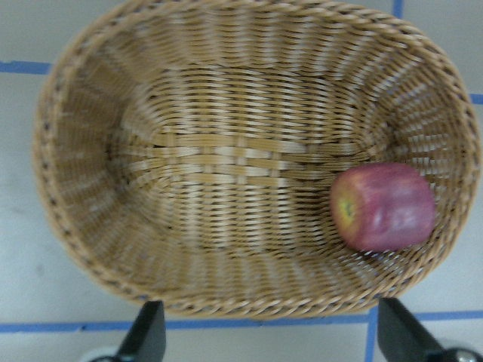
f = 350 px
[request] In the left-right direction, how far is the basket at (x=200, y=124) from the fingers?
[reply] Left 51 mm
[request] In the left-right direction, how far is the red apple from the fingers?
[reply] Right 100 mm
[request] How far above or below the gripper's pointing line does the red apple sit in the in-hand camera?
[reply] Up 26 mm
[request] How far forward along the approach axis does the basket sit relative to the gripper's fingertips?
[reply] About 162 mm
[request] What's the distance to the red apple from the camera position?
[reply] About 281 mm
